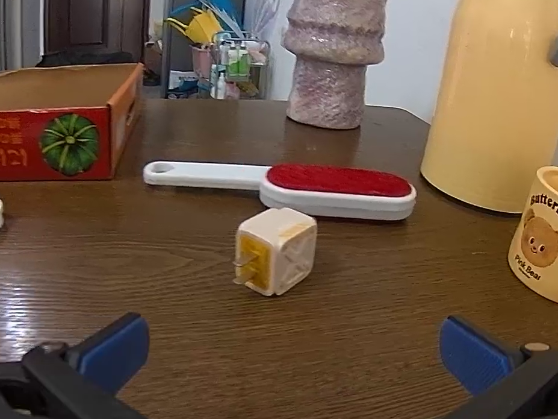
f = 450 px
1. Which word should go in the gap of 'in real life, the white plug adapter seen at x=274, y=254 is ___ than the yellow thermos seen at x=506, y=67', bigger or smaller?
smaller
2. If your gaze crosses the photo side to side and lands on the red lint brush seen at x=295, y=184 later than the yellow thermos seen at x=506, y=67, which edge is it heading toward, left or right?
left
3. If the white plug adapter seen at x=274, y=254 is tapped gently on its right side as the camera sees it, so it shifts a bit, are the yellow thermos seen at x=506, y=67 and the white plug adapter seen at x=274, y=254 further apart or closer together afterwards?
further apart
